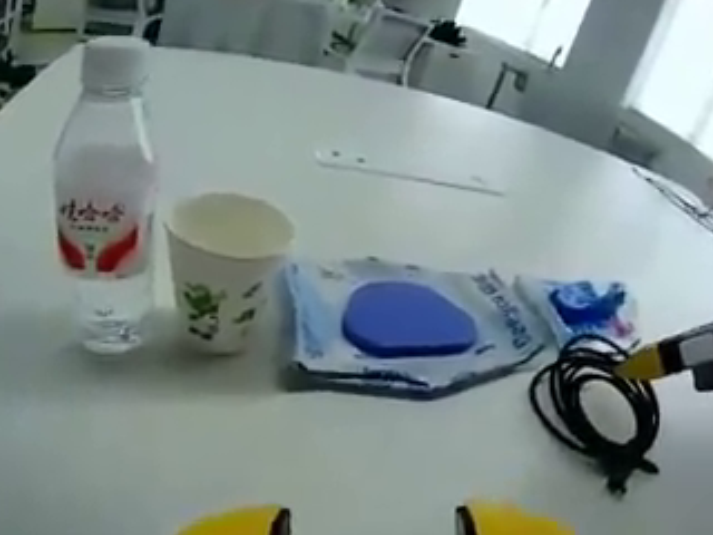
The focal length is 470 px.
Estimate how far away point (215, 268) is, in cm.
23.1
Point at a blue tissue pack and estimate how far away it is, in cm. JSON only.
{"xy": [384, 328], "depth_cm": 32.9}
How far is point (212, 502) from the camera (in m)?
0.204
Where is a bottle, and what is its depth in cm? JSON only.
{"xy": [105, 172], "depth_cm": 18.2}
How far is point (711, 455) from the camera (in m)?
0.343
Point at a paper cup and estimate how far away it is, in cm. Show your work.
Location: (230, 239)
Edge pixels: (187, 342), (241, 198)
Apparent size = √((241 − 187)² + (342 − 198)²) = 154 px
Actual size ≈ 9.3 cm
Distance from the camera = focal length × actual size / apparent size = 470 × 9.3 / 154 = 28.4 cm
